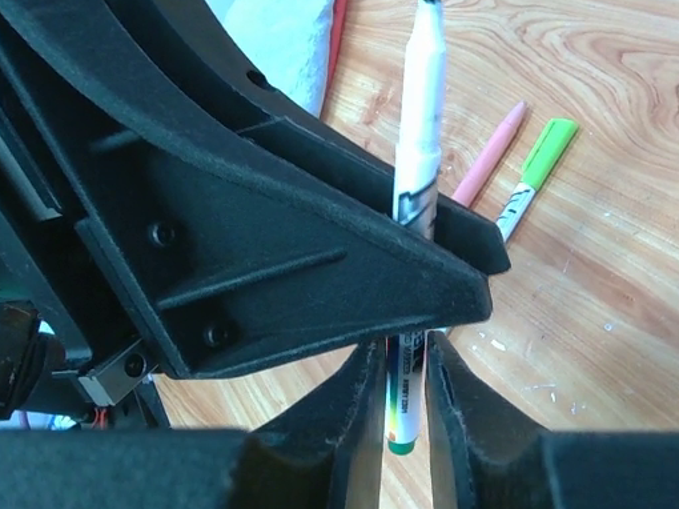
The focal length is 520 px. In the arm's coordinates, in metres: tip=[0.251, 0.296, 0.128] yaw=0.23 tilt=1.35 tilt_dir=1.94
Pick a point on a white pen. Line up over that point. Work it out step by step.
White pen: pixel (424, 76)
Going straight down, the gripper lands at: (388, 340)
Error right in the image ~ 0.044 m
Error up in the image ~ 0.033 m
Image right, in the arm's axes = (cos(yaw), sin(yaw)) = (cos(0.23), sin(0.23)) = (0.974, 0.228)
Image up, in the arm's axes = (-sin(yaw), cos(yaw)) = (-0.228, 0.974)
Move = error right * image right + error up * image up = 0.044 * (0.974, 0.228) + 0.033 * (-0.228, 0.974) = (0.035, 0.042) m
New position = tip + move = (0.251, 0.296) + (0.035, 0.042) = (0.286, 0.338) m
Distance to move = sqrt(0.035**2 + 0.042**2) = 0.055 m
Lined up before moving (within 0.02 m)? 0.055 >= 0.02, so no
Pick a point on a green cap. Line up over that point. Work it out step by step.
Green cap: pixel (561, 129)
Going straight down, the gripper lands at: (388, 340)
Error right in the image ~ 0.036 m
Error up in the image ~ 0.138 m
Image right, in the arm's axes = (cos(yaw), sin(yaw)) = (cos(0.23), sin(0.23)) = (0.974, 0.228)
Image up, in the arm's axes = (-sin(yaw), cos(yaw)) = (-0.228, 0.974)
Move = error right * image right + error up * image up = 0.036 * (0.974, 0.228) + 0.138 * (-0.228, 0.974) = (0.004, 0.143) m
New position = tip + move = (0.251, 0.296) + (0.004, 0.143) = (0.255, 0.439) m
Distance to move = sqrt(0.004**2 + 0.143**2) = 0.143 m
Lined up before moving (within 0.02 m)? 0.143 >= 0.02, so no
